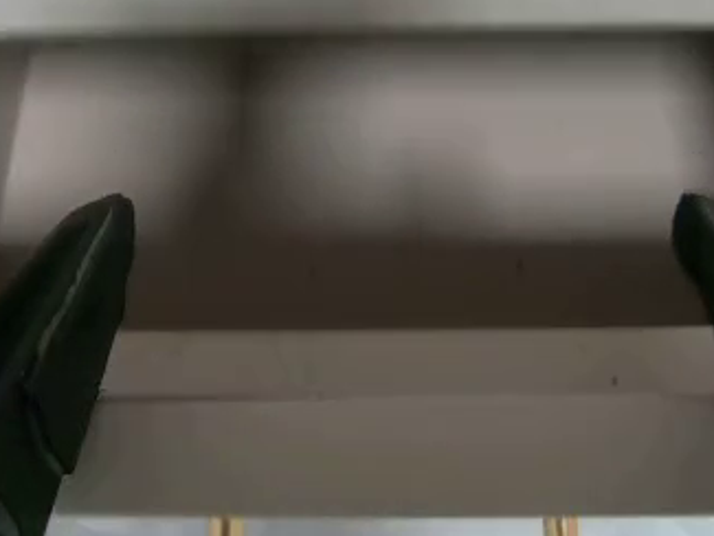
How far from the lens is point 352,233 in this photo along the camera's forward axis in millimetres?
258

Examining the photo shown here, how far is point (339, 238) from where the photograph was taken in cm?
25.8

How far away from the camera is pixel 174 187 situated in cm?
26.9

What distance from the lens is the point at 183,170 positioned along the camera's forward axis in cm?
27.2

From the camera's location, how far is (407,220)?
25.7cm

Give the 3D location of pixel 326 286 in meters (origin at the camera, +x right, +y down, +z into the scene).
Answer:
(-0.011, 0.006, 0.255)

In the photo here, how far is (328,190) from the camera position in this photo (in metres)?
0.263

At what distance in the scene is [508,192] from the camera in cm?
25.8

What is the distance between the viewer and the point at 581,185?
260 millimetres

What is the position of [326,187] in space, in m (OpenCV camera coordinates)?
(-0.011, -0.030, 0.263)

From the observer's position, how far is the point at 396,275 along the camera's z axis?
254 millimetres

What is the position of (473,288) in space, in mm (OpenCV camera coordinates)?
(41, 7, 254)
